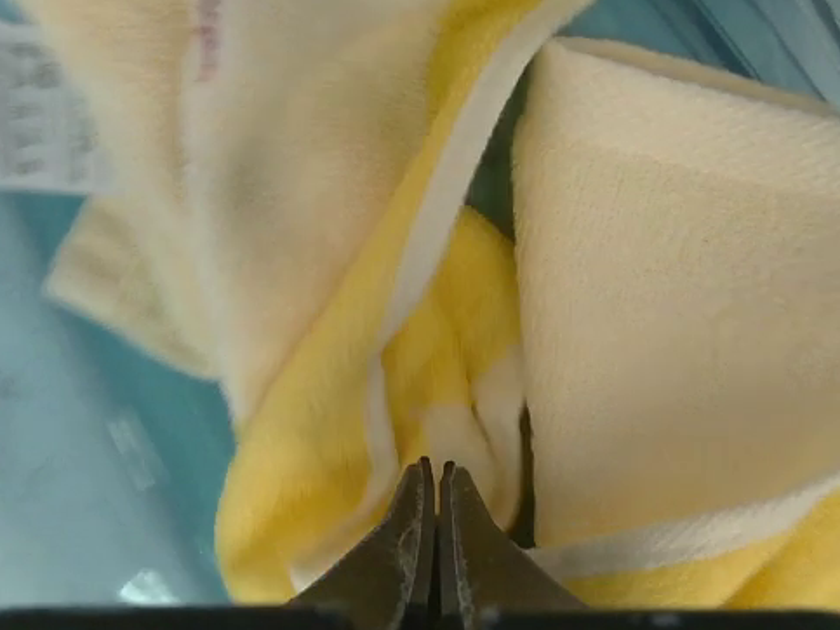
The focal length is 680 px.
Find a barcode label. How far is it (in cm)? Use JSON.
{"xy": [16, 129], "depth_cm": 17.0}
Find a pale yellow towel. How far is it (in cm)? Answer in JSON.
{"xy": [741, 256], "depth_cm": 13.3}
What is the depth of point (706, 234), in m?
0.133
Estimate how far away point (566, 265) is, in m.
0.138
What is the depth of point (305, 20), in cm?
14.1
